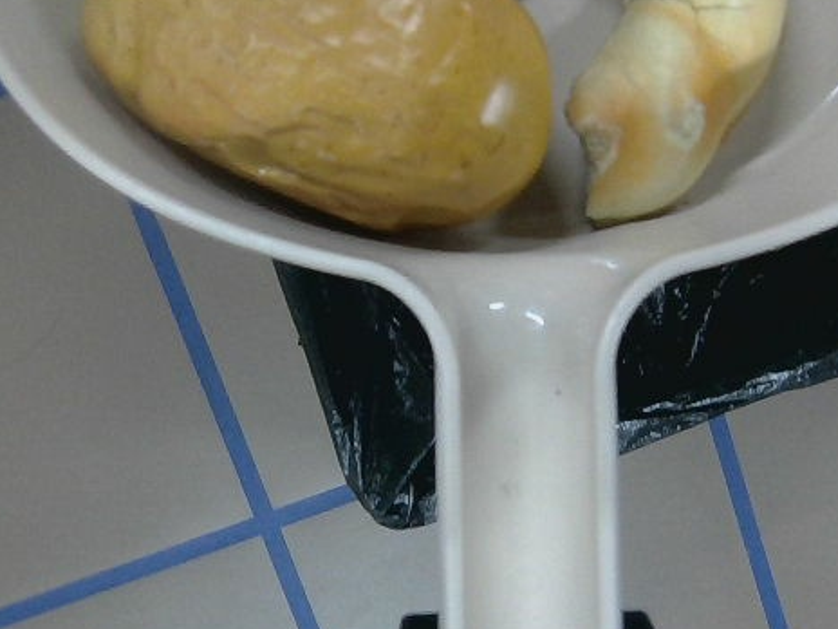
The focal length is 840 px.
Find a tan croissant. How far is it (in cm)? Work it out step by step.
Position in the image: (687, 58)
Edge pixels: (596, 59), (757, 89)
Size in pixels = sqrt((757 - 596)^2 + (89 - 59)^2) = 164 px
Real size: about 3.4 cm
Depth = focal length * real size / size in pixels = 840 * 3.4 / 164 = 17.4 cm
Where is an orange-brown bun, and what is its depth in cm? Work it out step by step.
Position in the image: (316, 75)
Edge pixels: (107, 80), (549, 80)
Size in pixels = 549 - 107 = 442 px
Real size: about 8.7 cm
Depth = focal length * real size / size in pixels = 840 * 8.7 / 442 = 16.5 cm
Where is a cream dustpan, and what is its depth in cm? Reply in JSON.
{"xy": [524, 400], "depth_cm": 13.7}
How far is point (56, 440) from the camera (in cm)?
40.6
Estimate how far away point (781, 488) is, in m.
0.45
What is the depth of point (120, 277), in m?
0.40
